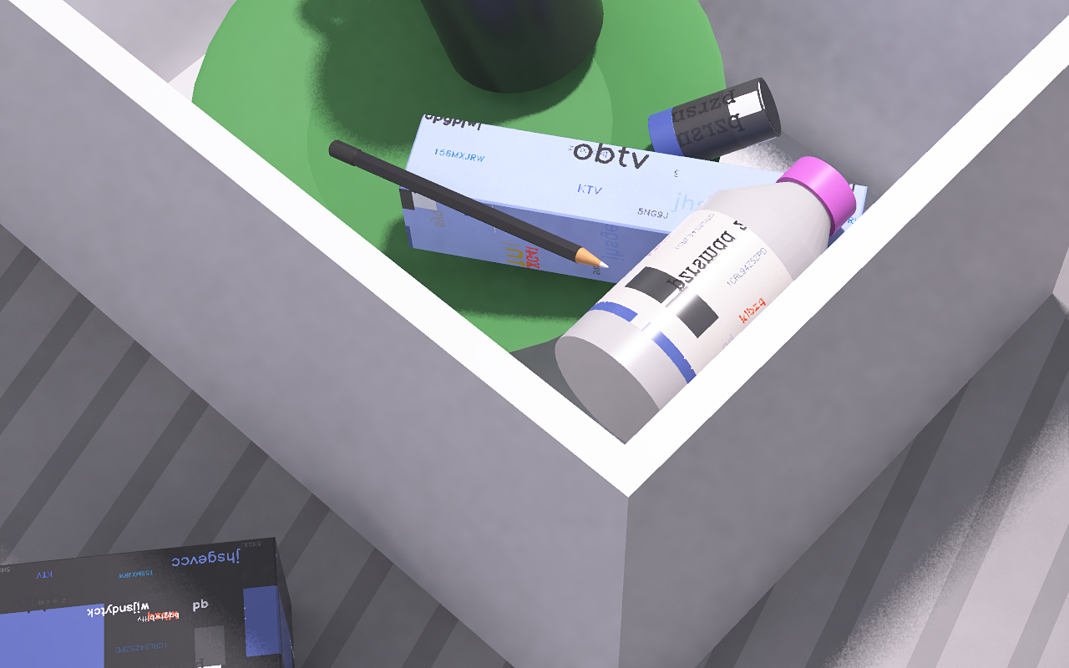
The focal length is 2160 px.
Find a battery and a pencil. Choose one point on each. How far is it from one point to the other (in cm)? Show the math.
Battery: pixel (717, 123), depth ≈ 89.1 cm
Pencil: pixel (463, 204), depth ≈ 85.0 cm
Difference in the image plane ≈ 11.0 cm
Depth difference = 89.1 − 85.0 = 4.1 cm
Distance = √(difference in the image plane² + depth difference²) = √(11.0² + 4.1²) = 11.7 cm
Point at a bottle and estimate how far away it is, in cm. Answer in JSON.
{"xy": [699, 292], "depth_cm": 78.1}
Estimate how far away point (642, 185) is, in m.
0.862
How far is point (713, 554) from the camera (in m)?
0.805
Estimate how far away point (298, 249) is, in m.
0.750
